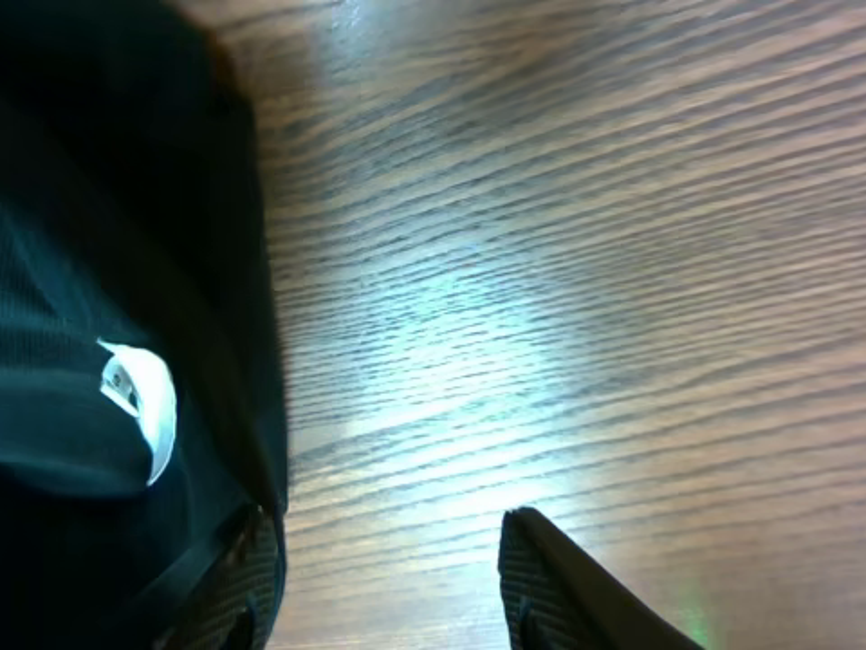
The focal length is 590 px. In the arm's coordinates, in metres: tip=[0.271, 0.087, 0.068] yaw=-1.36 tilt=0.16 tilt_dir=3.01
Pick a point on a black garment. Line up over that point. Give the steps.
Black garment: pixel (38, 197)
Going straight down, the gripper lands at: (401, 298)
Error right in the picture ≈ -0.082 m
Error up in the picture ≈ 0.032 m
Picture right, in the arm's axes = (cos(yaw), sin(yaw)) = (cos(-1.36), sin(-1.36)) = (0.209, -0.978)
Picture up, in the arm's axes = (-sin(yaw), cos(yaw)) = (0.978, 0.209)
Move = error right × picture right + error up × picture up = -0.082 × (0.209, -0.978) + 0.032 × (0.978, 0.209) = (0.014, 0.087) m
New position = tip + move = (0.271, 0.087) + (0.014, 0.087) = (0.285, 0.174) m
Length of the move = √(0.014² + 0.087²) = 0.088 m
Lined up to begin with (within 0.02 m)? 0.088 ≥ 0.02, so no
